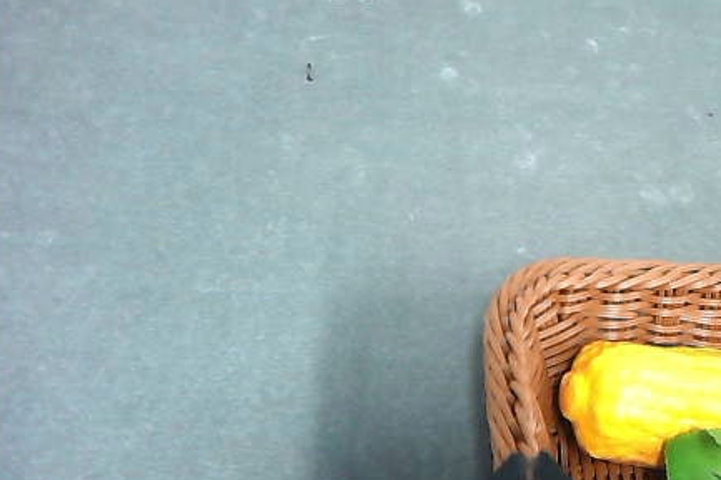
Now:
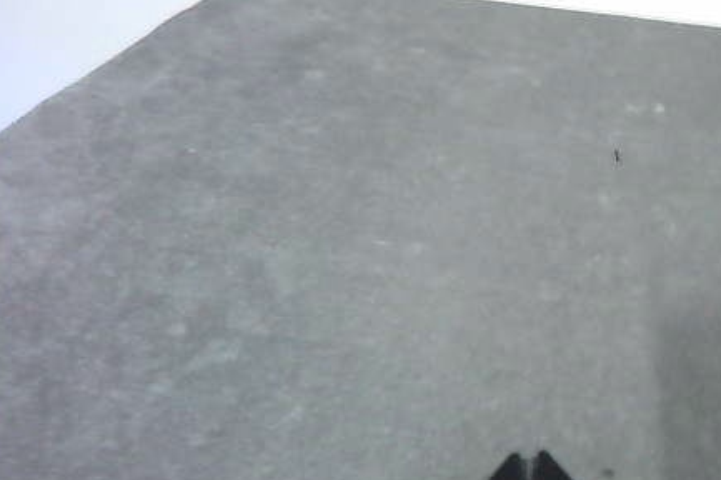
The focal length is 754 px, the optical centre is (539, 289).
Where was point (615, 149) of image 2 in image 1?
[307, 62]
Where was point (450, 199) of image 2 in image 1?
[94, 157]
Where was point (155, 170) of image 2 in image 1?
out of view
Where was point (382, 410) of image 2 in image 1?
out of view
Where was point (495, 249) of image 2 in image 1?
[147, 227]
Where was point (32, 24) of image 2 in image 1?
out of view
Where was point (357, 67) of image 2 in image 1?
out of view
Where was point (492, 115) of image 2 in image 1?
[157, 20]
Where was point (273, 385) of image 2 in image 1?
out of view
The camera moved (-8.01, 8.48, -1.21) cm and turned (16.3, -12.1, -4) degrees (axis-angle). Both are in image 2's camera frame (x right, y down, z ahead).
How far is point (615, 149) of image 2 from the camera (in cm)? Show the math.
Match in image 1: (307, 62)
Lens distortion: small
Without the rotation = (307, 62) rotated by (-16.3, 12.1, 4) degrees = (488, 279)
Shift in y = 279 - 149 = 130 px
Pixels from centre = 279 - 289 = -10 px
Depth = (focal length * move down - pixels from centre * move ahead) / shift = (754 * 8.48 - (-10) * (-1.21)) / 130 = (6393.92 - 12.1) / 130 = 6381.82 / 130 = 49.1 cm
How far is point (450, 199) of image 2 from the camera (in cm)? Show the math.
Match in image 1: (94, 157)
Lens distortion: small
Without the rotation = (94, 157) rotated by (-16.3, 12.1, 4) degrees = (294, 354)
Shift in x = 294 - 450 = -156 px
Pixels from centre = 294 - 539 = -245 px
Depth = (focal length * move right - pixels from centre * move ahead) / shift = (754 * (-8.01) - (-245) * (-1.21)) / (-156) = (-6039.54 - 296.45) / (-156) = -6335.99 / (-156) = 40.6 cm
